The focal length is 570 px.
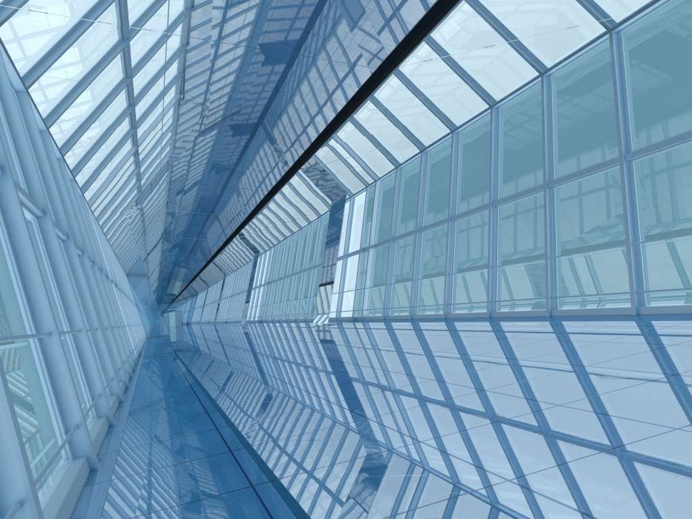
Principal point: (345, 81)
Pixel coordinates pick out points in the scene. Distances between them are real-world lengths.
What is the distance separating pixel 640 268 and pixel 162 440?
683 cm

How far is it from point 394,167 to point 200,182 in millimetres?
7005

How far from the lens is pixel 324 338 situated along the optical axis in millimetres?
12970

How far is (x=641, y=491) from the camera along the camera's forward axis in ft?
7.33

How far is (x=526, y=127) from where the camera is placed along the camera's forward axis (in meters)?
44.1

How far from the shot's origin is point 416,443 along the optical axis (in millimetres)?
3394

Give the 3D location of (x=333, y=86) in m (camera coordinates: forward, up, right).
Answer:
(8.11, -0.07, -0.18)

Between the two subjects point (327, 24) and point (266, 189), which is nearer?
point (327, 24)

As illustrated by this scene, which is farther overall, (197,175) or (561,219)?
(561,219)

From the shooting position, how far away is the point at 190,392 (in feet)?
24.0

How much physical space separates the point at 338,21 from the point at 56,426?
44067 mm

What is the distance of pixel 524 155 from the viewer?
42.5m

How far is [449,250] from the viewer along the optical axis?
45.9 feet

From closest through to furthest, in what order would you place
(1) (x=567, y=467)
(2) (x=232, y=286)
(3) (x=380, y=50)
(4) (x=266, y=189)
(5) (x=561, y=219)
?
(1) (x=567, y=467) < (3) (x=380, y=50) < (4) (x=266, y=189) < (5) (x=561, y=219) < (2) (x=232, y=286)

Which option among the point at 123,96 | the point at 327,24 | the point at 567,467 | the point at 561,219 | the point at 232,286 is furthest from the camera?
the point at 232,286

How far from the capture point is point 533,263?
3796 centimetres

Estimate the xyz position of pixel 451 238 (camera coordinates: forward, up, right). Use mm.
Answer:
(14140, -3880, 2597)

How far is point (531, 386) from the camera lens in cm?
445

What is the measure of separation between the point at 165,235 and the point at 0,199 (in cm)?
1909

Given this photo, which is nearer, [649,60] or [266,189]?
[266,189]

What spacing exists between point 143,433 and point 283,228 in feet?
72.0

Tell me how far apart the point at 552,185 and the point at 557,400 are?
7.20 m

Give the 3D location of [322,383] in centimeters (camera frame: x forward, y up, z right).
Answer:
(634, -335, -27)
